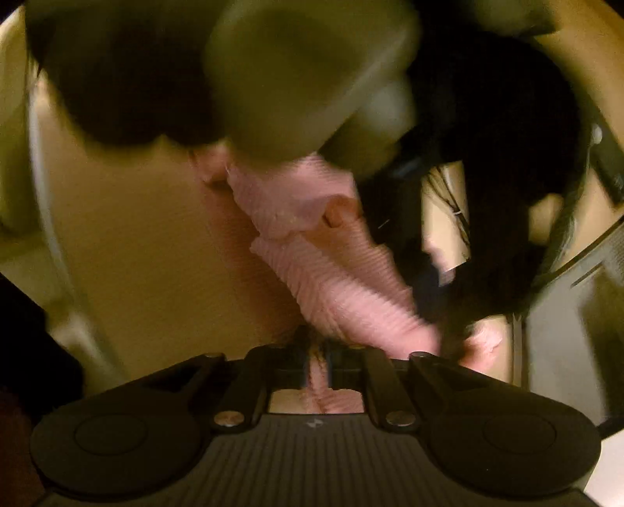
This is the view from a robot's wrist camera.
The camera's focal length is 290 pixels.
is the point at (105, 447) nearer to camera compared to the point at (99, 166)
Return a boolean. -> True
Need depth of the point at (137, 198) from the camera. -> I'd say 20.2 cm.
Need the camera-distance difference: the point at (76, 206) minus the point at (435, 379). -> Depth difference is 9.8 cm.
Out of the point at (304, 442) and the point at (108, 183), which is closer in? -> Should be the point at (304, 442).
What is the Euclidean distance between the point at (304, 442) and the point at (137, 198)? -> Approximately 22.5 cm.
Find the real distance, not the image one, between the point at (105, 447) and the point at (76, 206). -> About 21.1 cm apart.
